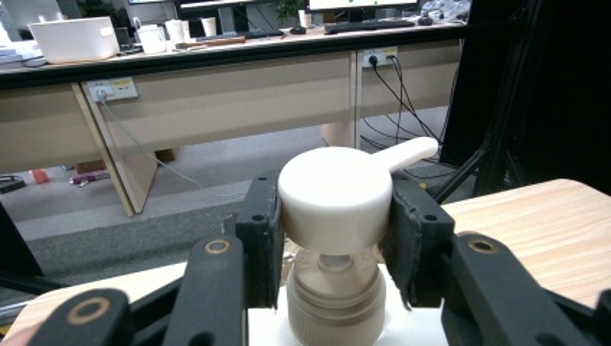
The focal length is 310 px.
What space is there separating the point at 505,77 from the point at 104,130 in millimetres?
1613

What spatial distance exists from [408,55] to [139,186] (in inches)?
58.70

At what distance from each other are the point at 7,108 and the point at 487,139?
1909 millimetres

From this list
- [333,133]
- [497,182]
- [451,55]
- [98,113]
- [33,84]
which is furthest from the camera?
[333,133]

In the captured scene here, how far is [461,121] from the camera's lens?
53.49 inches

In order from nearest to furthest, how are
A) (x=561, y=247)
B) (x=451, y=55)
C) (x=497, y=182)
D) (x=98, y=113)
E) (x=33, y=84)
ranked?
(x=561, y=247), (x=33, y=84), (x=98, y=113), (x=497, y=182), (x=451, y=55)

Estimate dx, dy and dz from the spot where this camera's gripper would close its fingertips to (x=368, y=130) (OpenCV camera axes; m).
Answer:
(0.360, -0.261, 1.736)

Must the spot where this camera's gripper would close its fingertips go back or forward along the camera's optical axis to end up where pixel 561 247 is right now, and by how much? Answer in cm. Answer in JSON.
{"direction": "forward", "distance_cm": 27.6}

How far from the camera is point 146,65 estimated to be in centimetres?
82.9

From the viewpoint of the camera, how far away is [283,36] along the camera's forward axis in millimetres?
1507

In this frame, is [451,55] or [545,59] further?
[451,55]

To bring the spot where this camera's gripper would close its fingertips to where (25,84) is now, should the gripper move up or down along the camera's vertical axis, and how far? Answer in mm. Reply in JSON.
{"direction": "up", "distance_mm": 228}

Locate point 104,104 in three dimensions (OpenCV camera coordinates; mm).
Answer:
(-812, -278, 1254)

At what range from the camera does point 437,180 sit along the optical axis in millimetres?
1574

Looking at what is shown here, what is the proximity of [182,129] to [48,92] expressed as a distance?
1.622ft

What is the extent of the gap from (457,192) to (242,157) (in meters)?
1.276

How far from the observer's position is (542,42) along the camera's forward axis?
108.4cm

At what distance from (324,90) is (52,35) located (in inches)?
43.04

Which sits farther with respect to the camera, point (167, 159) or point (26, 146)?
point (167, 159)

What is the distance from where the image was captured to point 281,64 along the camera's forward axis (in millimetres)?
1385

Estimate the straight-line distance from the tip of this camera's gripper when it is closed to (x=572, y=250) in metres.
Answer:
0.428

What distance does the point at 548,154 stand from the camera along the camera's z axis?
3.971 feet

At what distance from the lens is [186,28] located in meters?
1.580

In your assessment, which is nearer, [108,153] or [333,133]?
[108,153]

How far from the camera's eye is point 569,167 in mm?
1154

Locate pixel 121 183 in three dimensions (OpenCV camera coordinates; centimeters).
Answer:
(-84.8, 4.8, 143.5)

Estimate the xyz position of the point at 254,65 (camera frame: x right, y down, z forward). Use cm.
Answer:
(-22.2, -46.7, 135.4)
